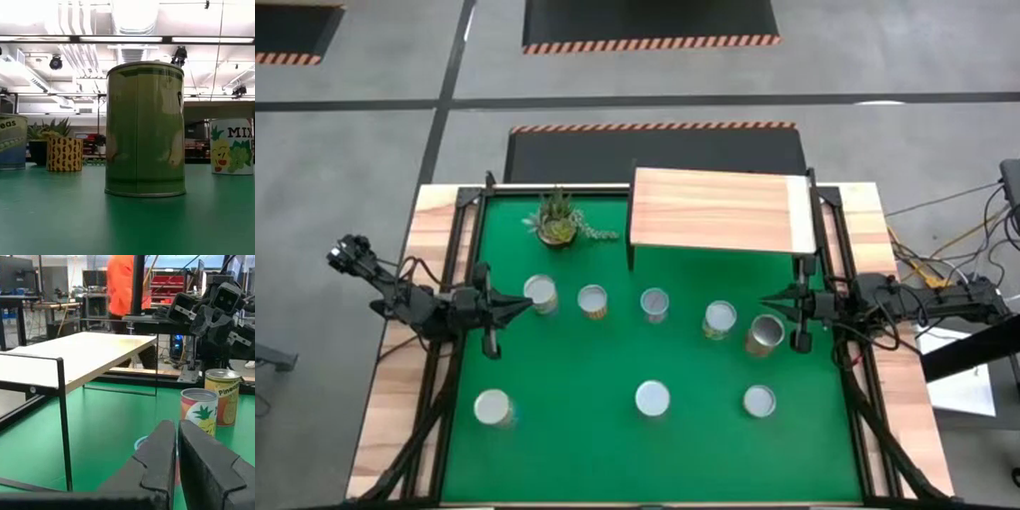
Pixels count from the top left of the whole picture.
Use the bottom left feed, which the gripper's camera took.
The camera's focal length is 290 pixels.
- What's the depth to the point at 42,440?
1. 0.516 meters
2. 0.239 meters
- 1
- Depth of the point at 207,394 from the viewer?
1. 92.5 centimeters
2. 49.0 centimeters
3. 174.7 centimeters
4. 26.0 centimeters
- 2
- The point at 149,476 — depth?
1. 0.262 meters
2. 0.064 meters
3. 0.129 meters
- 2
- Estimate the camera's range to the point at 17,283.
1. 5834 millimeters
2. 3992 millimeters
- 2
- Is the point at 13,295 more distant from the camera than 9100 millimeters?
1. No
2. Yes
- 1
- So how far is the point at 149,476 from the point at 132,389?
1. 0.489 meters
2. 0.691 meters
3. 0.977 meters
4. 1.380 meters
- 2
